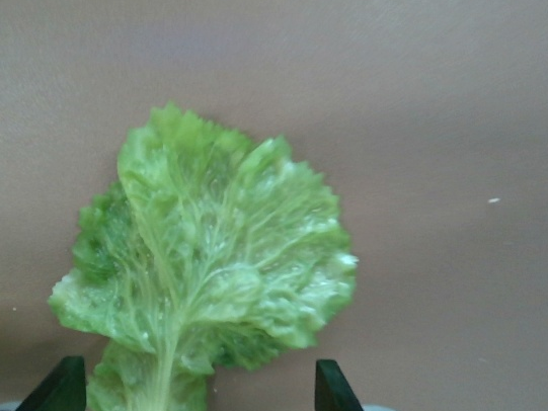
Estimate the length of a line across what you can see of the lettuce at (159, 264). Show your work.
Physical size ≈ 10.2 cm
Edge pixels: (100, 195), (246, 367)
Apparent size = √((246 - 100)² + (367 - 195)²) = 226 px
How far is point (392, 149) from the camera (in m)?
0.163
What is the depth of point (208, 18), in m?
0.150
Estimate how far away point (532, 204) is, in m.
0.170
